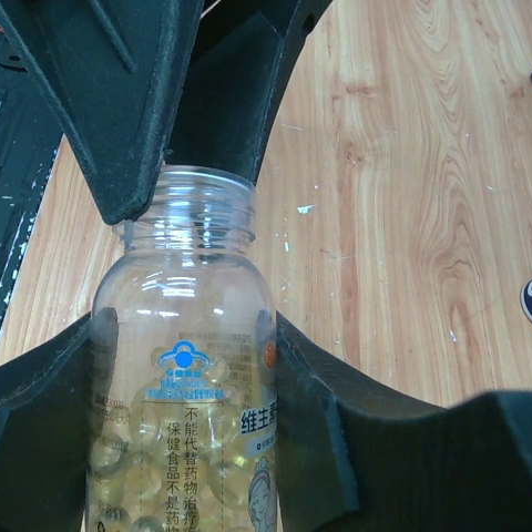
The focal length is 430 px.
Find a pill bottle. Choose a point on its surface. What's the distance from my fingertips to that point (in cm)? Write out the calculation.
Where the fingertips would meet: at (186, 320), depth ≈ 14.9 cm
Pill bottle: at (182, 409), depth ≈ 9.2 cm
Forward = object depth - fingertip depth = 9.2 - 14.9 = -5.7 cm
Right of the fingertips ≈ 0.2 cm
Down from the fingertips ≈ 1.2 cm
Straight-line distance = √(forward² + right² + down²) = √((-5.7)² + 0.2² + 1.2²) = 5.8 cm
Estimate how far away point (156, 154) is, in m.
0.10
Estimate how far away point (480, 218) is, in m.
0.40
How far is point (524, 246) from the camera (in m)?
0.39
